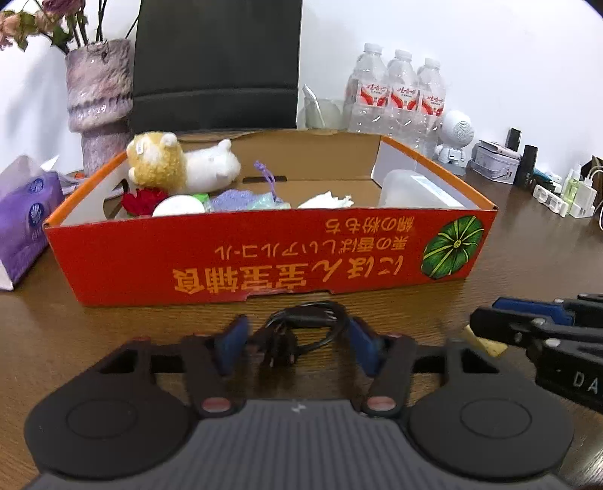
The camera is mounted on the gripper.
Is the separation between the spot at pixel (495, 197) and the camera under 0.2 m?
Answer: nope
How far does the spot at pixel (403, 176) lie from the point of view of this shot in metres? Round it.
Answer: 0.23
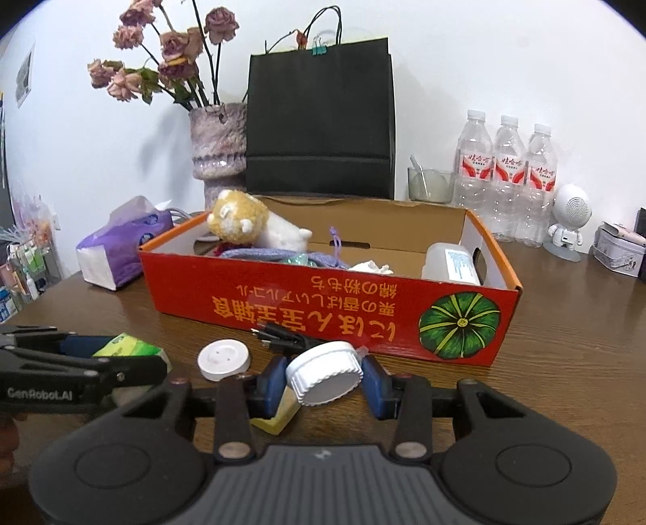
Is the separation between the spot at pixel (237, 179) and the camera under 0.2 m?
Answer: nope
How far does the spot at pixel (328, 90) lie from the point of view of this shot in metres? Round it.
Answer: 0.39
